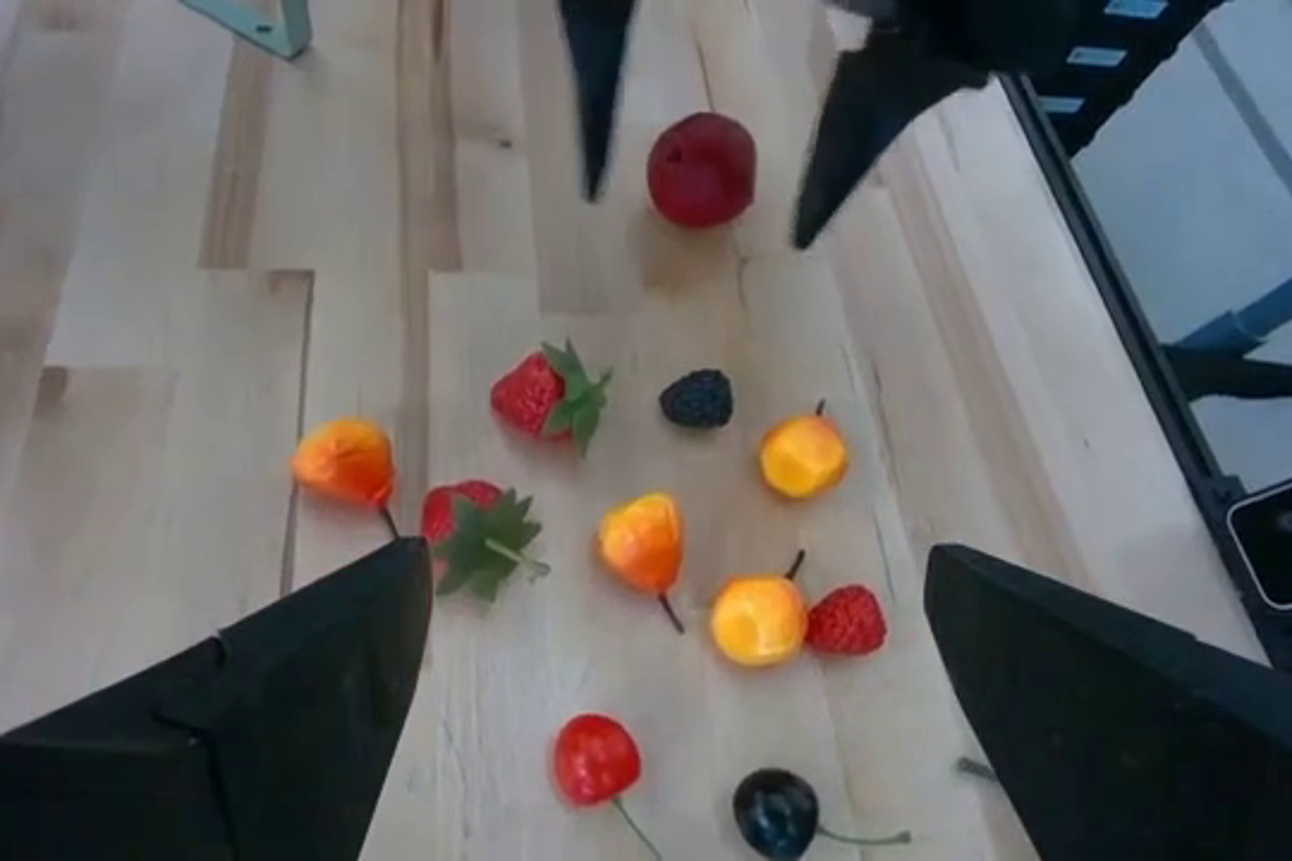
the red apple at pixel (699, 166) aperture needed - 0.044 meters
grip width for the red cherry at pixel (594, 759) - 0.026 meters
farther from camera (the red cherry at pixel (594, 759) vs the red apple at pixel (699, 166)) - The red apple
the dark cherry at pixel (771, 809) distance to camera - 0.225 meters
